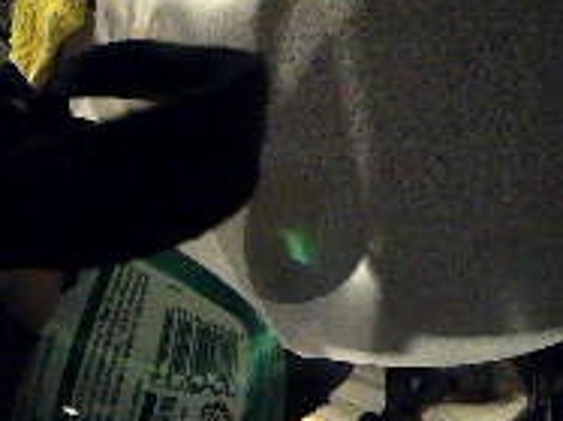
the spot at <423, 43> z-depth - 2.8 centimetres
the spot at <441, 320> depth (from camera) - 5.1 centimetres
distance between the spot at <423, 43> and the spot at <413, 106> - 1.2 centimetres
the spot at <380, 178> range from camera - 4.5 centimetres
estimated 3D distance, the spot at <441, 320> to the spot at <380, 178> - 4.5 centimetres
the spot at <413, 106> camera depth - 3.5 centimetres
